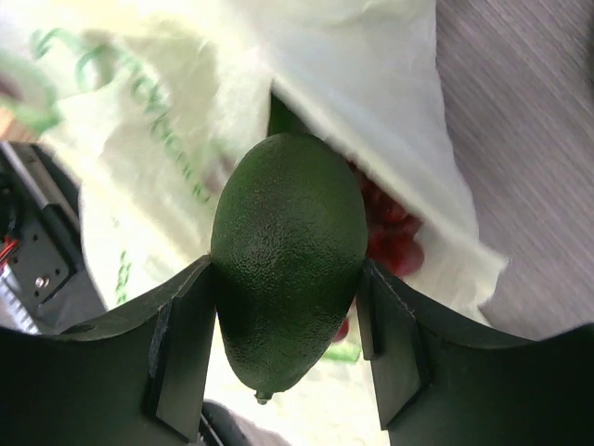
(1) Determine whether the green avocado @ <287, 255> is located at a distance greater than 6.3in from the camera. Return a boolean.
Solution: false
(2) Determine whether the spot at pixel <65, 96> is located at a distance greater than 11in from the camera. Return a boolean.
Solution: false
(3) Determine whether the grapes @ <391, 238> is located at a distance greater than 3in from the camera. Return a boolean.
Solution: true
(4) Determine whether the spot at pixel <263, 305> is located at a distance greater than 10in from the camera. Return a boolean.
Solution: false
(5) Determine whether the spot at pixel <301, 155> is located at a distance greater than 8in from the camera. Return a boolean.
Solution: false
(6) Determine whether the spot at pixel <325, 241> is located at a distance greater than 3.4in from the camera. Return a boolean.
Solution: true
